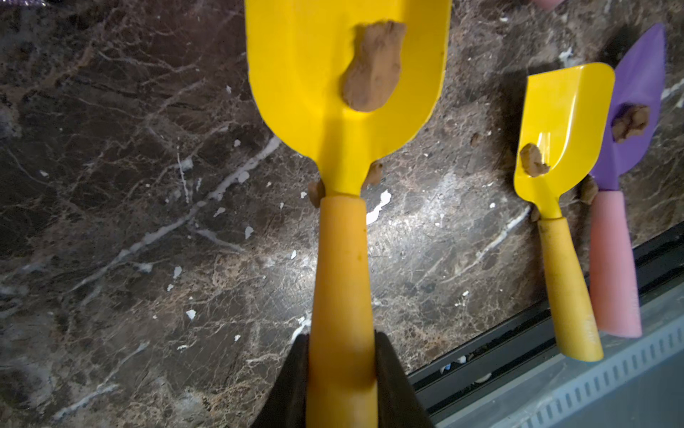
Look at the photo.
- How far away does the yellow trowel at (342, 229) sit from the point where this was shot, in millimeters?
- 90 mm.
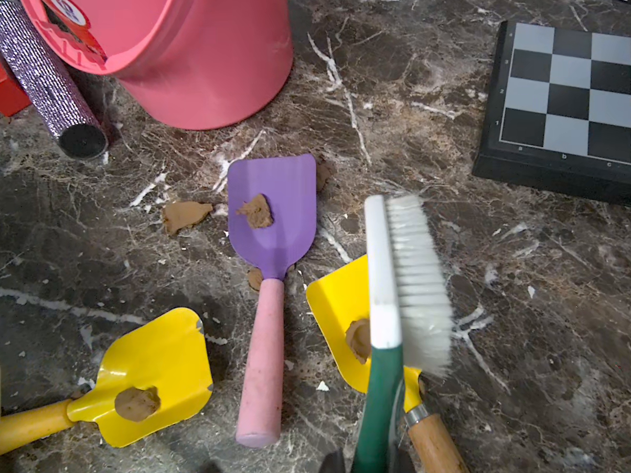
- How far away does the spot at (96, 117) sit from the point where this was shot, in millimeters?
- 384 mm.
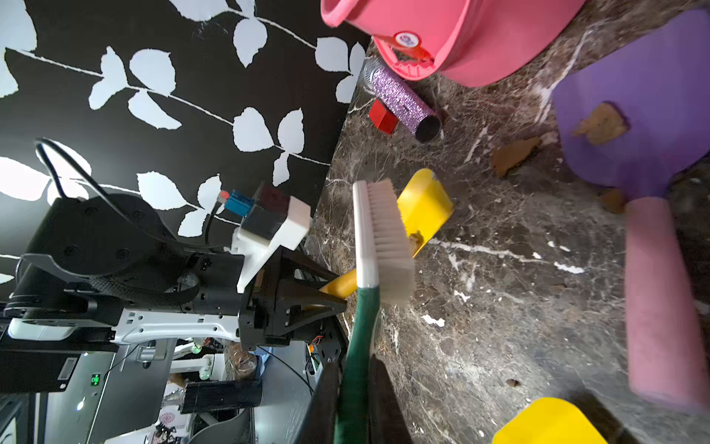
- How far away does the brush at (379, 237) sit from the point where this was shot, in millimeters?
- 128 mm.
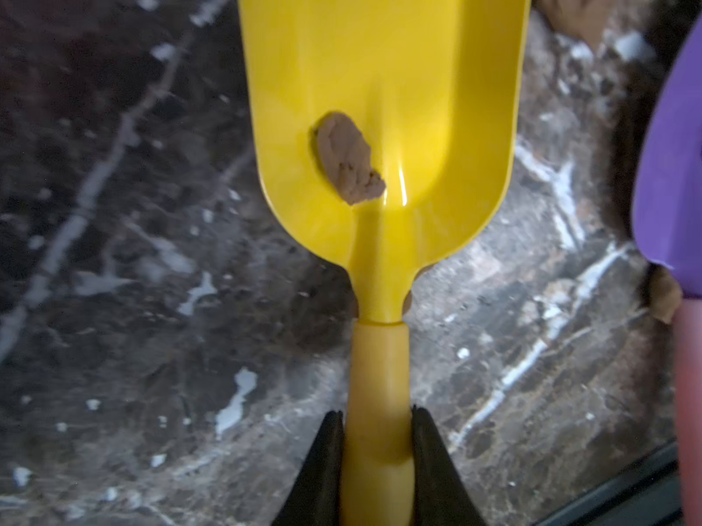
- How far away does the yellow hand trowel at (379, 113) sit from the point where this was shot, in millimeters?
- 86 mm.
